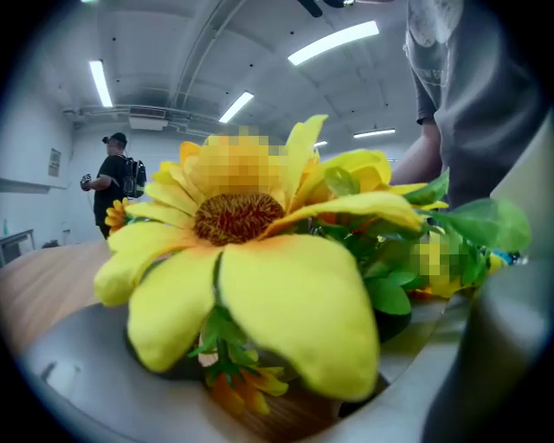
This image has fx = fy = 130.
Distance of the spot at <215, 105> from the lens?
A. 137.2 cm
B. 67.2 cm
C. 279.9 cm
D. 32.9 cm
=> C.
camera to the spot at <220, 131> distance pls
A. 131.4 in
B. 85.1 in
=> A.
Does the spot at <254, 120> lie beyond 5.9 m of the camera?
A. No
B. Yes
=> A.
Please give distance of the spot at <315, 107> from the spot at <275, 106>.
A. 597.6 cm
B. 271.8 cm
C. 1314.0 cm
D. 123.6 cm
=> D.
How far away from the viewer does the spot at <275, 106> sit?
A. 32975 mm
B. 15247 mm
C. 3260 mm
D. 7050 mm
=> C.
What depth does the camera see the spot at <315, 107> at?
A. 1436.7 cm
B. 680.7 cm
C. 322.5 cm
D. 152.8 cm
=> C.
